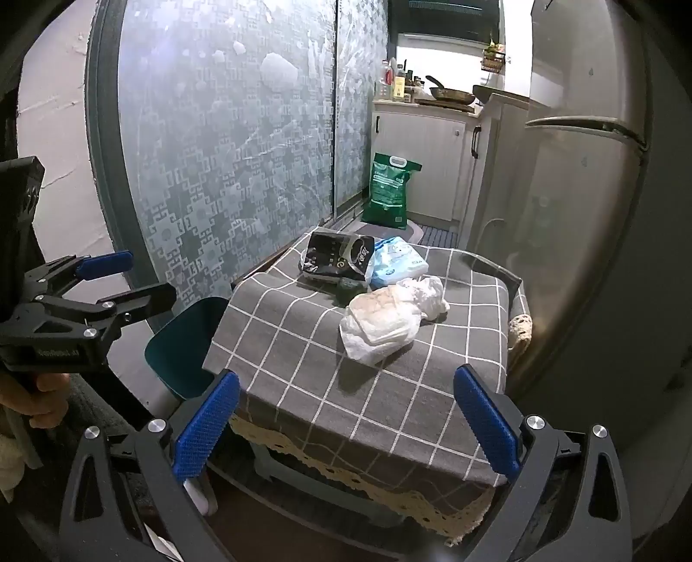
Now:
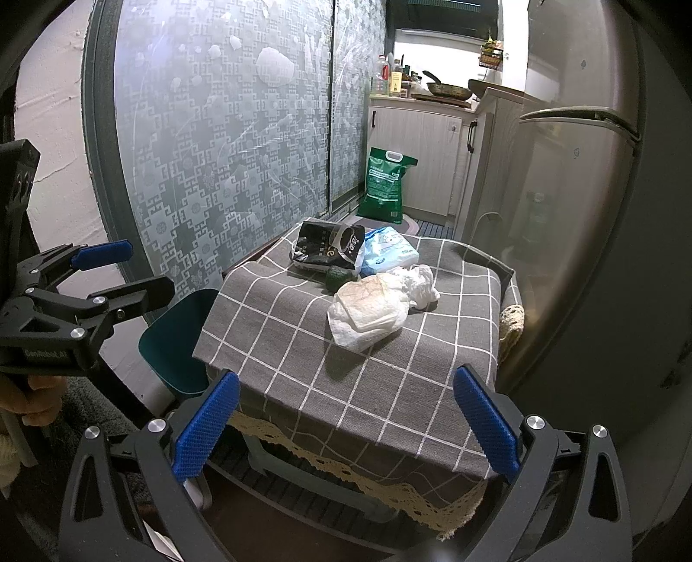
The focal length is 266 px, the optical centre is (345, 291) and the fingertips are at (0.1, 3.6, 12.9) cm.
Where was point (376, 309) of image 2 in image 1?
[388, 322]
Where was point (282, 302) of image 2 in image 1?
[293, 314]
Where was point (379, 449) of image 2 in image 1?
[390, 460]
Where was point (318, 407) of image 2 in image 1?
[331, 419]
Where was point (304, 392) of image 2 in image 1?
[316, 405]
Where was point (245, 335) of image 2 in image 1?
[255, 347]
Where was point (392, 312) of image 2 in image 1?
[404, 325]
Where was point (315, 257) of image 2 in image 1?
[325, 268]
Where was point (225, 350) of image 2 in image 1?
[236, 362]
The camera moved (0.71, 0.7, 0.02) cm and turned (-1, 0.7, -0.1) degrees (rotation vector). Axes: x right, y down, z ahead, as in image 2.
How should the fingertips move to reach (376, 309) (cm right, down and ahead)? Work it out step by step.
In image 1: (388, 322)
Lens distortion: small
With the camera's turn undone = (388, 322) rotated by (1, -0.7, 0.1) degrees = (385, 317)
Parallax in x = 385 - 376 = 9 px, too small to triangulate
Estimated depth ≈ 20.8 cm
Right of the camera = (x - centre x) * depth / focal length = (376 - 345) * 20.8 / 266 = 2.4 cm
Down from the camera = (y - centre y) * depth / focal length = (309 - 291) * 20.8 / 266 = 1.4 cm
From the fingertips = (right, down, depth) - fingertips = (2.4, 1.4, 20.8) - (0.1, 3.6, 12.9) = (2.3, -2.2, 7.9) cm
Would the fingertips close on that exact spot? no
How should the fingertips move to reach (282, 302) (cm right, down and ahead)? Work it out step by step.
In image 1: (293, 314)
Lens distortion: small
With the camera's turn undone = (293, 314) rotated by (1, -0.7, 0.1) degrees = (290, 309)
Parallax in x = 290 - 282 = 8 px, too small to triangulate
Estimated depth ≈ 23.8 cm
Right of the camera ≈ -5.8 cm
Down from the camera ≈ 1.1 cm
From the fingertips = (right, down, depth) - fingertips = (-5.8, 1.1, 23.8) - (0.1, 3.6, 12.9) = (-5.9, -2.5, 10.9) cm
Would the fingertips close on that exact spot? no
